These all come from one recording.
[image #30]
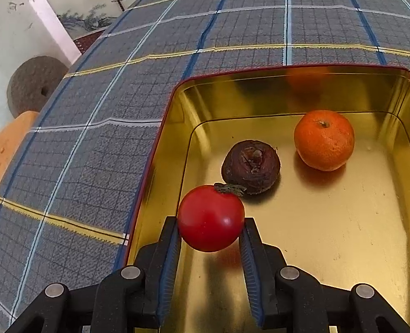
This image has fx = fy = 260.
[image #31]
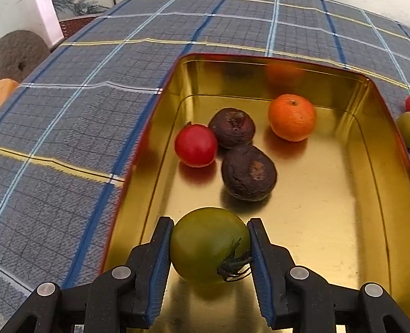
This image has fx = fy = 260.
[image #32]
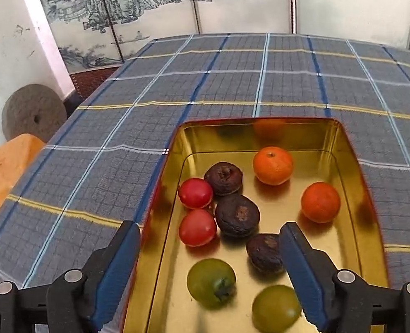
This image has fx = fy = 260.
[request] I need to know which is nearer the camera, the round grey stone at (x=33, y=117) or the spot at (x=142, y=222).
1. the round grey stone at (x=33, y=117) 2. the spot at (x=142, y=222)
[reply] 2
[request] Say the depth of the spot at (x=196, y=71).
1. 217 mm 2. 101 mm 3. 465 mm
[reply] 3
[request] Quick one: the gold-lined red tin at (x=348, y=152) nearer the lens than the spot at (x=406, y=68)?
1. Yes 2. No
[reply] 1
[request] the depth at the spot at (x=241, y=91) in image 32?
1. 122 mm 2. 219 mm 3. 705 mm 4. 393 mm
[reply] 4
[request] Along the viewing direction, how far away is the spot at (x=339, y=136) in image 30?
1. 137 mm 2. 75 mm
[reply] 1
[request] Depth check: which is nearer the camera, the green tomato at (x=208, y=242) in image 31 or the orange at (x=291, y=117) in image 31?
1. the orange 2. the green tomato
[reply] 2
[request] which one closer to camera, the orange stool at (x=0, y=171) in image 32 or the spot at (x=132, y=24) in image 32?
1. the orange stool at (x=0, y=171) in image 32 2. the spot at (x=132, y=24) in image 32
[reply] 1
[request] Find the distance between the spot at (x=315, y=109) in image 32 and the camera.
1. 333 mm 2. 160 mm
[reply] 1
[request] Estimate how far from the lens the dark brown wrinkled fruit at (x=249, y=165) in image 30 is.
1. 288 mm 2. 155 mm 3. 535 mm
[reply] 2
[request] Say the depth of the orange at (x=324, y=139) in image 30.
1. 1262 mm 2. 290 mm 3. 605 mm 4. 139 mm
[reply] 4
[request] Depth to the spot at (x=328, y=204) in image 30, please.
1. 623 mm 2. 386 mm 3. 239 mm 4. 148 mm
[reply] 4
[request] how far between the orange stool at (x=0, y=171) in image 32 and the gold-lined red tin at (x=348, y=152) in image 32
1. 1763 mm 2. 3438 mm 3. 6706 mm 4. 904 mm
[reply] 4
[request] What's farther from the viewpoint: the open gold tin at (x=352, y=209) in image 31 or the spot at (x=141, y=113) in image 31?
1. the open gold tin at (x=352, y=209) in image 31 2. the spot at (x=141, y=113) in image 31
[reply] 2
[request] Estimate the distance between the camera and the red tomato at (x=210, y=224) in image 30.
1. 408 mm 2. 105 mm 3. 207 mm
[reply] 2
